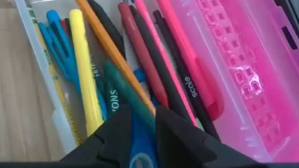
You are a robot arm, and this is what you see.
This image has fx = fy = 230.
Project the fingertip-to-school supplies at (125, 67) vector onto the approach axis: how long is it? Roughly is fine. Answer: Along where the gripper points, the separation between its tips and the school supplies at (125, 67) is 54 mm.
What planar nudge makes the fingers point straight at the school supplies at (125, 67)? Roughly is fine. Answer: Pointing the fingers straight at the school supplies at (125, 67) calls for a shift of 7 mm to the left and 4 mm up.
